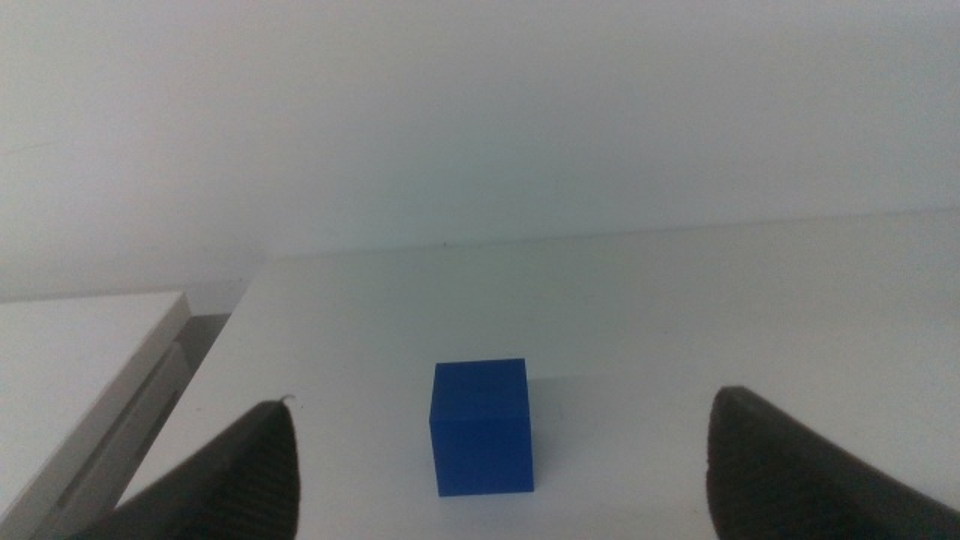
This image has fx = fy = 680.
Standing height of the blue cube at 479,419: 51 millimetres
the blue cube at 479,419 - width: 49 millimetres
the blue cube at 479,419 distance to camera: 336 millimetres
